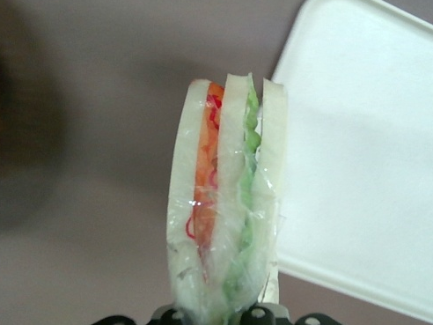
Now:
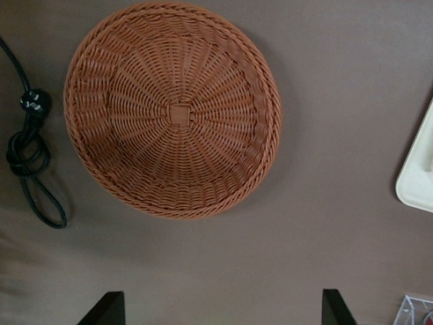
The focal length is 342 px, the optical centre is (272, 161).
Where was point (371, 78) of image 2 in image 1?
[168, 54]
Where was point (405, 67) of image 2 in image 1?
[222, 40]
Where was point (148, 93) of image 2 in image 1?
out of view
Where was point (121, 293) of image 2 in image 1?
on the gripper
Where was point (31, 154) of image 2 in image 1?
out of view
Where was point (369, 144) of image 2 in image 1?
hidden
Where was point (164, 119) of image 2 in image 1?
out of view
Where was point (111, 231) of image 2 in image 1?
out of view
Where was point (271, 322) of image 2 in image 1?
out of view
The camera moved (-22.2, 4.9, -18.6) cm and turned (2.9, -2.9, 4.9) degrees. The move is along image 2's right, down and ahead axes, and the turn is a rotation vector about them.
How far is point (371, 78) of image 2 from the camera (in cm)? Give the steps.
Same point in image 1: (168, 54)
Lens distortion: small
Without the rotation = (168, 54) rotated by (-2.9, 2.9, -4.9) degrees = (180, 82)
Disparity in x = 180 - 371 = -191 px
Pixels from centre = 180 - 272 = -92 px
Depth = (focal length * move right - pixels from centre * move ahead) / disparity = (342 * (-22.2) - (-92) * (-18.6)) / (-191) = (-7592.4 - 1711.2) / (-191) = -9303.6 / (-191) = 48.7 cm
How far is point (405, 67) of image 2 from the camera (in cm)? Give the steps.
Same point in image 1: (222, 40)
Lens distortion: small
Without the rotation = (222, 40) rotated by (-2.9, 2.9, -4.9) degrees = (231, 64)
Disparity in x = 231 - 405 = -174 px
Pixels from centre = 231 - 272 = -41 px
Depth = (focal length * move right - pixels from centre * move ahead) / disparity = (342 * (-22.2) - (-41) * (-18.6)) / (-174) = (-7592.4 - 762.6) / (-174) = -8355 / (-174) = 48.0 cm
